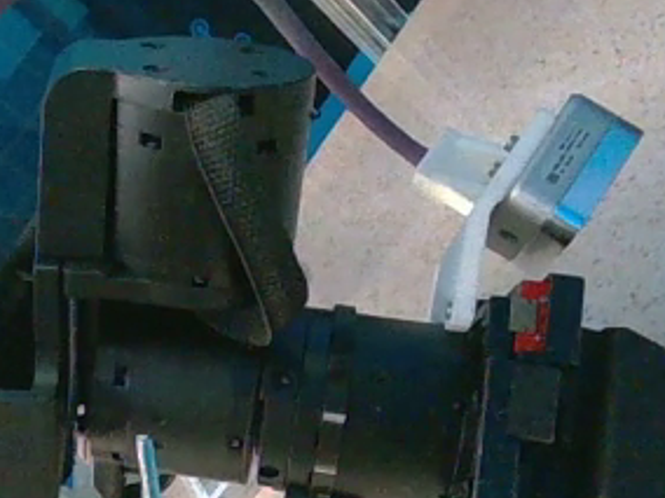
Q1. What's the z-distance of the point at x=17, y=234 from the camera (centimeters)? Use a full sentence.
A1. The depth of the point at x=17, y=234 is 74.3 centimetres.

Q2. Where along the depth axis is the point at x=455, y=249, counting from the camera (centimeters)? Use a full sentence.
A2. The range from the camera to the point at x=455, y=249 is 28.2 centimetres.

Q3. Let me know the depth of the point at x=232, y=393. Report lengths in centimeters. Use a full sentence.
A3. The depth of the point at x=232, y=393 is 24.7 centimetres.

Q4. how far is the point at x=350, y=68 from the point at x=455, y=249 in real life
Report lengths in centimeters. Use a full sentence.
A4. From the point at x=455, y=249 to the point at x=350, y=68 it is 65.3 centimetres.

